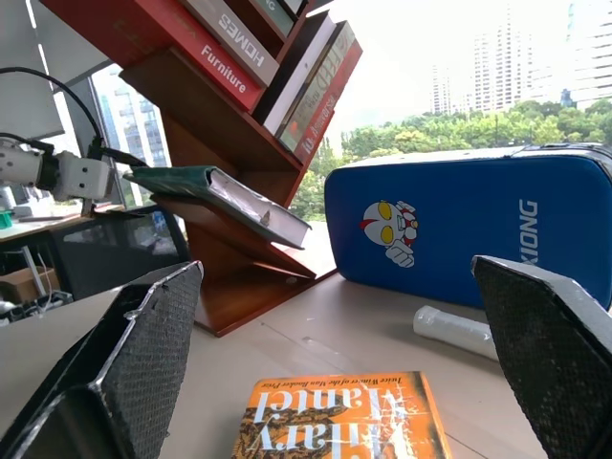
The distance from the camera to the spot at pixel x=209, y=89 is 15 in.
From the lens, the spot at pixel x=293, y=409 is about 10 in away.
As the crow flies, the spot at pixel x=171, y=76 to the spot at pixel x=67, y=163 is 7 in.
